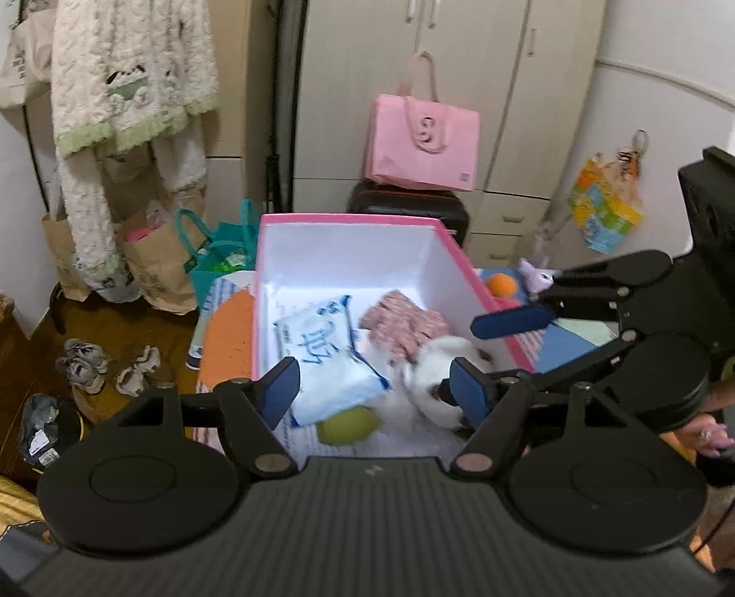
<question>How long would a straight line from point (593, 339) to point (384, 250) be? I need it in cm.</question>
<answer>About 34.1 centimeters</answer>
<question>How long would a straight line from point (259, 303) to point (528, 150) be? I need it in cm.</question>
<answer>About 117.9 centimeters</answer>
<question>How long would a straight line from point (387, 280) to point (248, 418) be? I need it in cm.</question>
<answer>About 36.6 centimeters</answer>
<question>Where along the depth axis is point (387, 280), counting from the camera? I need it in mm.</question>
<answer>About 438 millimeters</answer>
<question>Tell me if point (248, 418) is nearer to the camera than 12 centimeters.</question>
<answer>Yes</answer>
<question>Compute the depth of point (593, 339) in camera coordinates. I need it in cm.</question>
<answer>About 43.1 centimeters</answer>
